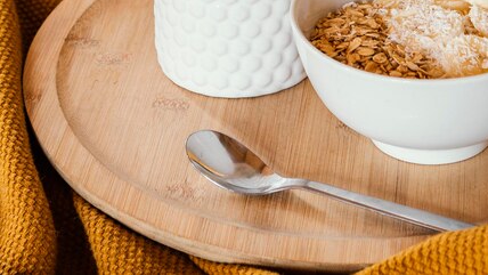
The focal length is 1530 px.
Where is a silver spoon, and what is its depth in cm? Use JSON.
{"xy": [266, 180], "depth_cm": 69.6}
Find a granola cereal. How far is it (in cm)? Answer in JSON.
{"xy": [427, 33], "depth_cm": 71.5}
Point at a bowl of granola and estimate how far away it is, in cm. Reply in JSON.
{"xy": [430, 45], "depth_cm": 70.7}
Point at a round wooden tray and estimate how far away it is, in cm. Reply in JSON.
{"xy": [298, 137], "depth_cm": 73.2}
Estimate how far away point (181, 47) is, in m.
0.761
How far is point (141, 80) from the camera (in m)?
0.775
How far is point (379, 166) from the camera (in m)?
0.712
